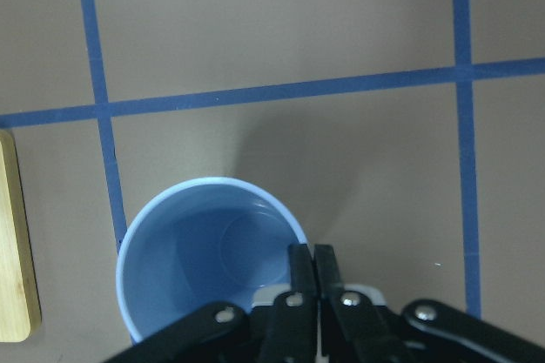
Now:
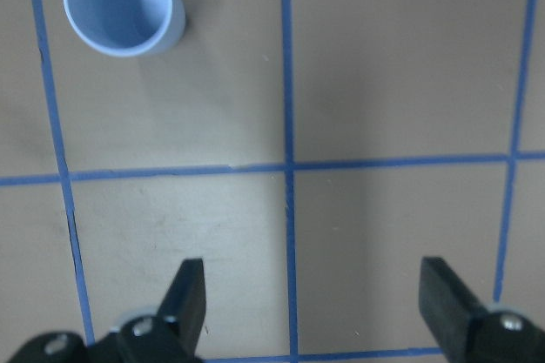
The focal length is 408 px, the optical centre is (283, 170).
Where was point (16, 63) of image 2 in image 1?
[90, 278]
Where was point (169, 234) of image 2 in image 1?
out of view
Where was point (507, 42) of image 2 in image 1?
out of view
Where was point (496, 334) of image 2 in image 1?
on the gripper
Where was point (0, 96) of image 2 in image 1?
[70, 317]
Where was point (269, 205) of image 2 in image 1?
out of view
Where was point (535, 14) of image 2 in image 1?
out of view
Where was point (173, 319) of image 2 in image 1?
on the gripper
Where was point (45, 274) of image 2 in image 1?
out of view
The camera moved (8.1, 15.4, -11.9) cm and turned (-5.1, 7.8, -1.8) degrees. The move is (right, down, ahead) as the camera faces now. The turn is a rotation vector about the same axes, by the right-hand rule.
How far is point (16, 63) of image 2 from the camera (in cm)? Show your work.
Same point in image 1: (90, 278)
Lens distortion: small
Corrected for the turn = (90, 278) rotated by (5.1, -7.8, 1.8) degrees = (19, 239)
Parallax in y = 239 - 63 = 176 px
Pixels from centre = 239 - 170 = 69 px
Depth = (focal length * move down - pixels from centre * move ahead) / parallax = (408 * 15.4 - 69 * (-11.9)) / 176 = (6283.2 - (-821.1)) / 176 = 7104.3 / 176 = 40.4 cm
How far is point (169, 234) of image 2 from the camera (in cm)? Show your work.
Same point in image 1: out of view, so can't triangulate
Depth: about 44.8 cm
